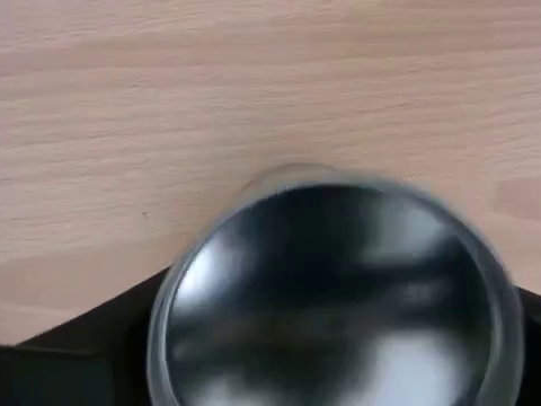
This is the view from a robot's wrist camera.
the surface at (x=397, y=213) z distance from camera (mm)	66
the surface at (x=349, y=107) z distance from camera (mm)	167
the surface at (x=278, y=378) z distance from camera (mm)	68
